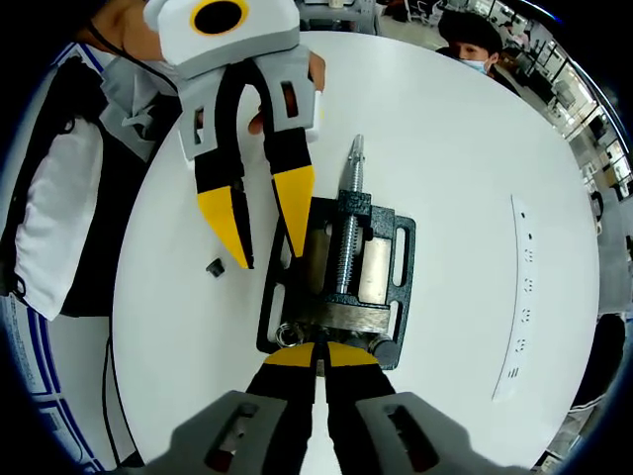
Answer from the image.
> please estimate depth for the surface at 328,292
A: 26 millimeters B: 48 millimeters C: 157 millimeters D: 86 millimeters
C
> I want to know how far the surface at 375,93 is from the surface at 180,232.
A: 335 millimeters B: 599 millimeters
A
> For my depth test, please say which of the surface at 375,93 and the surface at 150,337 is the farther object.
A: the surface at 150,337 B: the surface at 375,93
B
> closer to camera: the surface at 428,226 or the surface at 423,123?
A: the surface at 423,123 B: the surface at 428,226
B
> Tell me how far it is between the surface at 328,292 and the surface at 423,123.
A: 413 millimeters B: 265 millimeters
B
